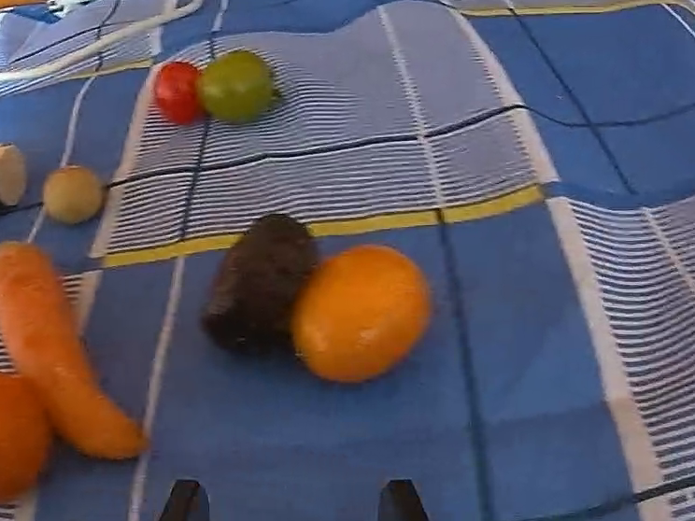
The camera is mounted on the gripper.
> If the dark avocado and the red tomato seen at (177, 101) were lined up directly in front of the lens without changing how far each is from it, which would stay fully visible, the red tomato seen at (177, 101) or the dark avocado?
the dark avocado
> Which direction of camera yaw, left or right, would take the carrot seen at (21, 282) farther from the middle of the image?
right
> If the dark avocado and the red tomato seen at (177, 101) were slid sideways until both sat on one line of sight from the camera, which would block the view of the other, the red tomato seen at (177, 101) or the dark avocado?
the dark avocado
> Which side of the dark avocado, right or left from the camera's view, is farther from the carrot for a hand to reach in?
right
